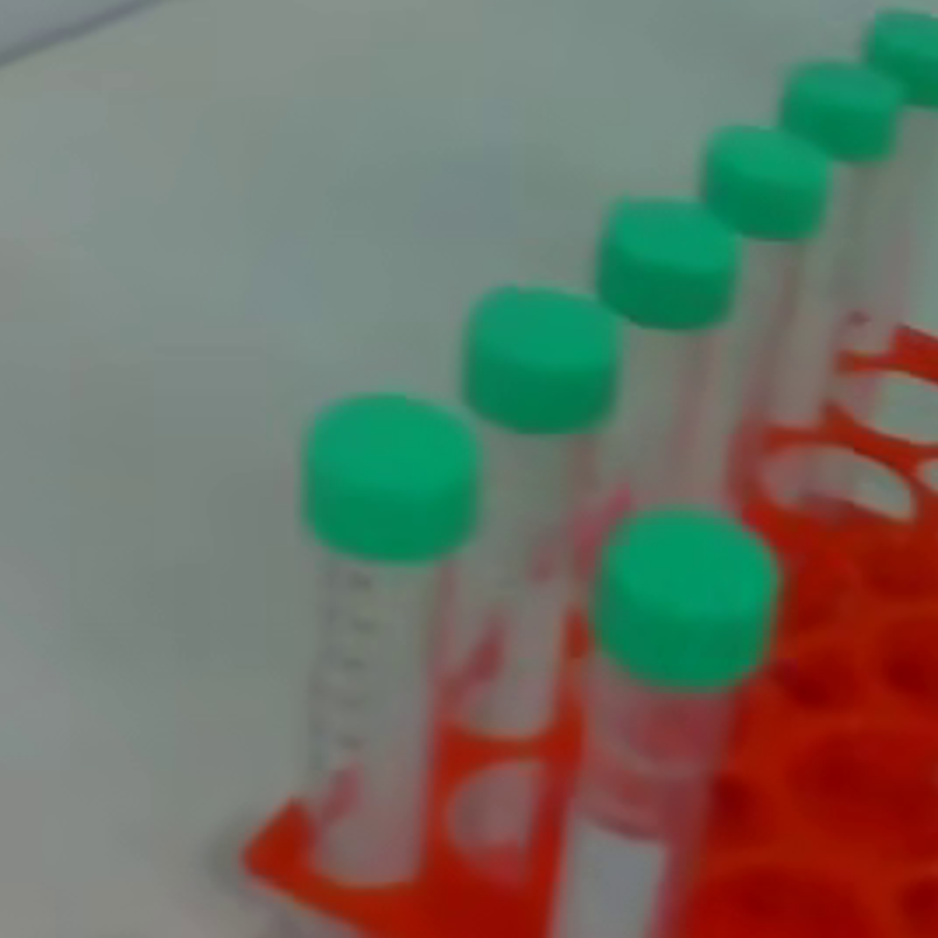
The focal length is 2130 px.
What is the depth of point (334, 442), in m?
0.243
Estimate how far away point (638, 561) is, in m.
0.235
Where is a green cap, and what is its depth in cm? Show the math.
Location: (691, 586)
Endpoints: (596, 600), (775, 600)
Size in pixels = 775 - 596 = 179 px
Actual size ≈ 2.0 cm
Distance from the camera = focal length * actual size / size in pixels = 2130 * 2.0 / 179 = 23.8 cm
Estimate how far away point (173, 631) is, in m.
0.393
